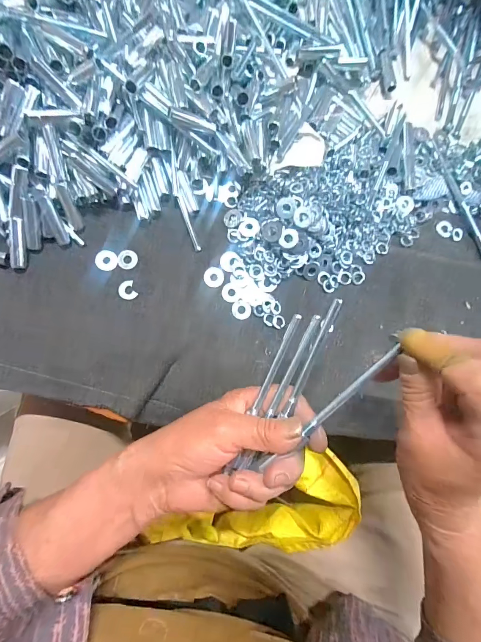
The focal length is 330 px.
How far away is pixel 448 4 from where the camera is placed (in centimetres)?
38.7

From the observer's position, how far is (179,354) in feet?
0.966

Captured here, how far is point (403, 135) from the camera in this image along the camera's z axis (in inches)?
14.02

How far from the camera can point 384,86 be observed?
36.9 cm

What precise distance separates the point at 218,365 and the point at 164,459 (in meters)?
0.099

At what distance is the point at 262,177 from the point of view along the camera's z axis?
321mm

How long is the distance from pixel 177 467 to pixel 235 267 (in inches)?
7.21

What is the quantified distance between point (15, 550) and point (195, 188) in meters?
0.322

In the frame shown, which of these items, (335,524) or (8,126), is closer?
(8,126)

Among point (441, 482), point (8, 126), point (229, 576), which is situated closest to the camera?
point (441, 482)

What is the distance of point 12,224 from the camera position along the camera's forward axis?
28.3 cm

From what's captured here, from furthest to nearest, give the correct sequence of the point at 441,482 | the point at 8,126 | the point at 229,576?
the point at 229,576, the point at 8,126, the point at 441,482

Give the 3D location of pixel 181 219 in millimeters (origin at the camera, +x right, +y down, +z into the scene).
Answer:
(-57, -98, 317)

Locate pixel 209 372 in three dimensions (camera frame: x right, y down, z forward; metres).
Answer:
(-0.028, 0.046, 0.296)

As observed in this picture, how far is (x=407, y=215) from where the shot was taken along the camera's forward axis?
347 millimetres

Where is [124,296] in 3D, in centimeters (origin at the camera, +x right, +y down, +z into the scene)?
(-10.6, -2.3, 30.0)

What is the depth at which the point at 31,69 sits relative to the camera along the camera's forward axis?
0.274 m

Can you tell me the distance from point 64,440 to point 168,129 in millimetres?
320

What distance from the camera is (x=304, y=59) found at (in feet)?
1.155

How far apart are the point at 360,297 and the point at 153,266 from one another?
0.681 feet

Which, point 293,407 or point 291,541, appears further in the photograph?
point 291,541

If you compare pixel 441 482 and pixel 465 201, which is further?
pixel 465 201
